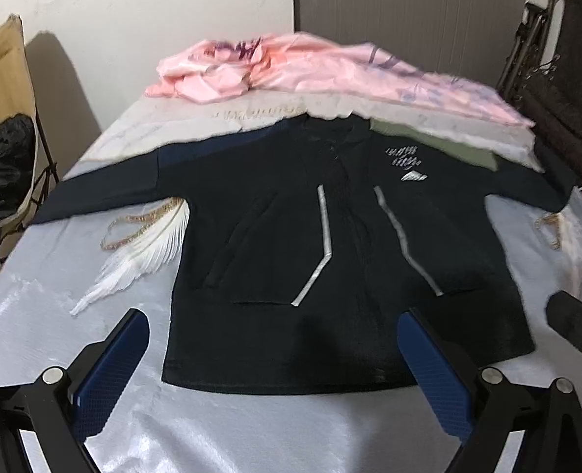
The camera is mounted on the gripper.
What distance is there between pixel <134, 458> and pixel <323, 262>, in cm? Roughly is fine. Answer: 26 centimetres
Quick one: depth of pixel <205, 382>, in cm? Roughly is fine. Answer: 22 centimetres
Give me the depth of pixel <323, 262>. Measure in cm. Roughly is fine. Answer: 30 centimetres
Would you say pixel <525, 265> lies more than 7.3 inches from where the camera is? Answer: yes
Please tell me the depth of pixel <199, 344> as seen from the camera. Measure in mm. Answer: 245 millimetres
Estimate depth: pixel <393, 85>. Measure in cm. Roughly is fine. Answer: 59 centimetres
